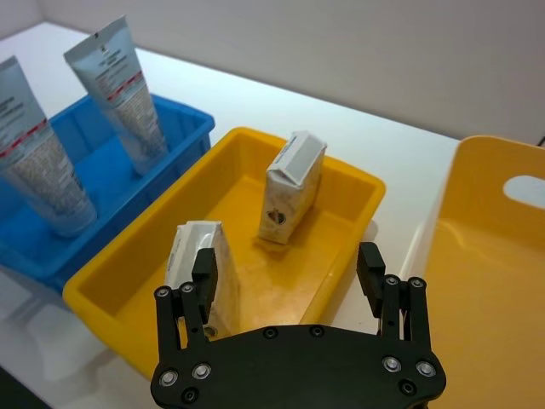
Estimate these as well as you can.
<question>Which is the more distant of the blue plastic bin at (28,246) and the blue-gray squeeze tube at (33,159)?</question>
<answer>The blue plastic bin.</answer>
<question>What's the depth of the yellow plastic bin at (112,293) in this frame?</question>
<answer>29.1 cm.</answer>
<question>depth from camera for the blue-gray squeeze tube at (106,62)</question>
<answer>30.9 cm.</answer>
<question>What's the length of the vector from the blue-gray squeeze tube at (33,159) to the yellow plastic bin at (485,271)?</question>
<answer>44.3 cm.</answer>
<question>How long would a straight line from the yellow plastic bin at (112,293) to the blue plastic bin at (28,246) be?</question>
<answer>14.5 cm.</answer>
